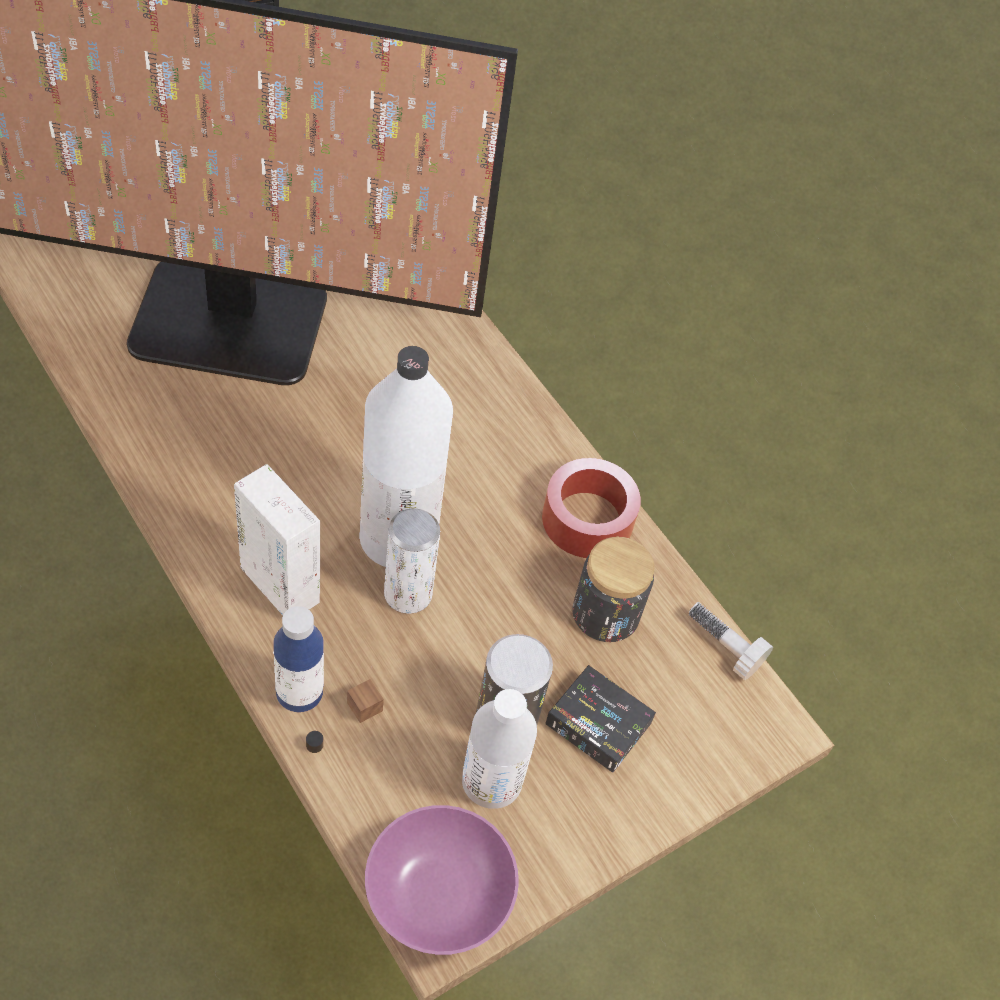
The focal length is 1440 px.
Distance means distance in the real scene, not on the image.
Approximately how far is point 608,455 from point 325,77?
4.410 feet

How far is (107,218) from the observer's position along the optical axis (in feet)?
5.46

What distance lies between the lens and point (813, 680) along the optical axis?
8.103ft

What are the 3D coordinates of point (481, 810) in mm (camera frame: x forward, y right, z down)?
(1458, -19, 313)

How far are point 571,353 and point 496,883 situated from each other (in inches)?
62.56

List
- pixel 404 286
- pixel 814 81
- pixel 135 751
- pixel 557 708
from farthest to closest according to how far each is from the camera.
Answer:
1. pixel 814 81
2. pixel 135 751
3. pixel 404 286
4. pixel 557 708

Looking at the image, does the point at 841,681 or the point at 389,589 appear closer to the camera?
the point at 389,589

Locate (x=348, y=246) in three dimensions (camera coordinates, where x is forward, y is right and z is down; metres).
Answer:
(1.648, -0.173, -0.289)

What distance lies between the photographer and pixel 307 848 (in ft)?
7.25

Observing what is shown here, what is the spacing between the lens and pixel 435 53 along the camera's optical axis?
141.6 centimetres

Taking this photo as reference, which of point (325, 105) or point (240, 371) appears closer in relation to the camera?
point (325, 105)

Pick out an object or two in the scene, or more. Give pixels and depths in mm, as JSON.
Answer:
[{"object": "cube", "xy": [365, 700], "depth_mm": 1484}, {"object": "box", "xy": [278, 540], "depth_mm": 1444}]

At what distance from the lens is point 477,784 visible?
4.681ft

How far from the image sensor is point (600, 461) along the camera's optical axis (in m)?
1.67

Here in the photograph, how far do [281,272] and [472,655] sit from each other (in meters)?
0.51

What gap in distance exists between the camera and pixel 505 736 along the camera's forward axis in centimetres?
135.1

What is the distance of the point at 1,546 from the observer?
2456 mm

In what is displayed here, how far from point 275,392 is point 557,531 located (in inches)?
15.24
